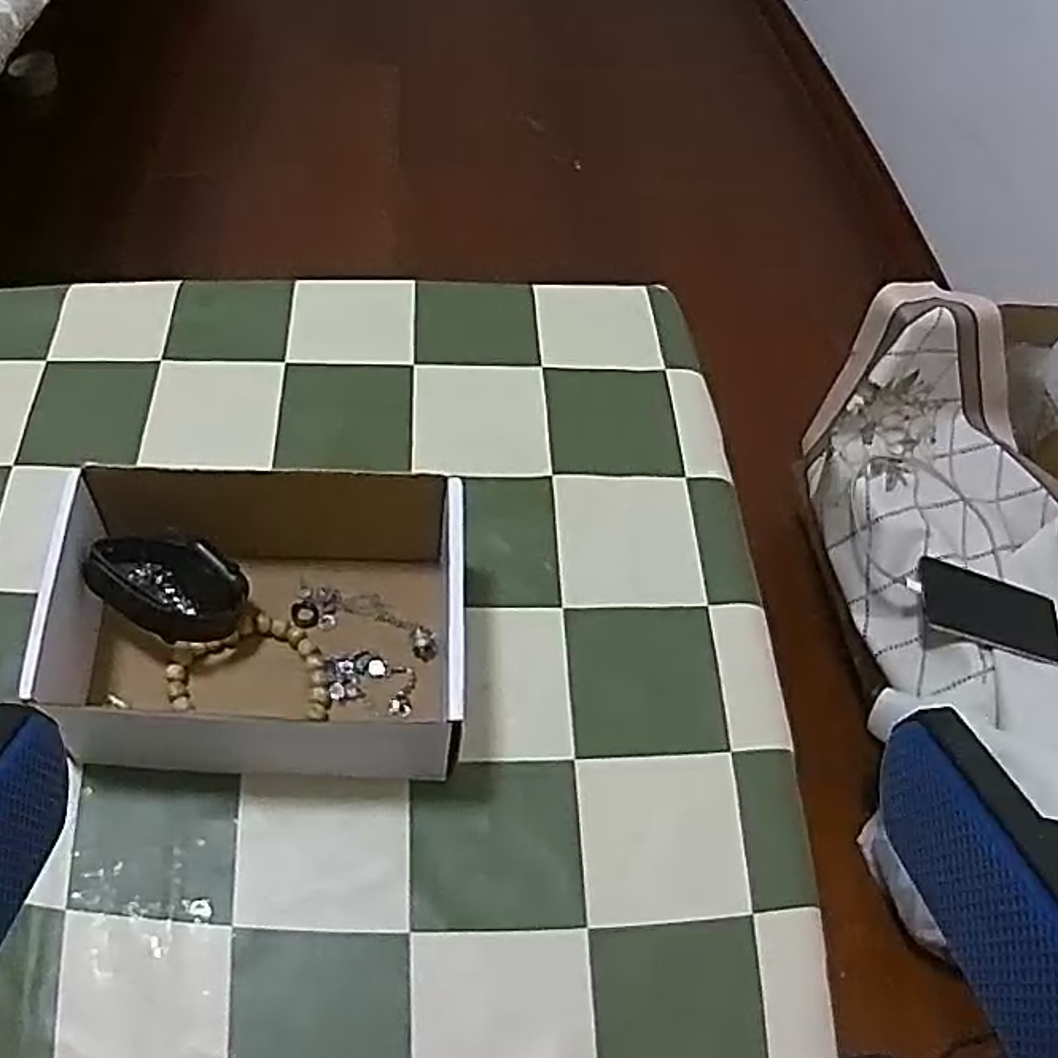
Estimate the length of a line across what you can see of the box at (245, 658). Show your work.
Real span ≈ 13.7 cm
Endpoints: (241, 772), (252, 471)
Span in pixels = √((252 − 241)² + (772 − 471)²) = 301 px
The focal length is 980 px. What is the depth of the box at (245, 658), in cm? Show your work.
Distance from the camera = focal length × real span ÷ span in pixels = 980 × 13.7 ÷ 301 = 44.6 cm
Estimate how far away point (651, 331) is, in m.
0.62
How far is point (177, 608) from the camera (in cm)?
43.0
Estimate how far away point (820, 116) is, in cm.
161.7
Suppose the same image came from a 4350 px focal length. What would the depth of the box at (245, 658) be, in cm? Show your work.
Distance from the camera = focal length × real span ÷ span in pixels = 4350 × 13.7 ÷ 301 = 198.0 cm
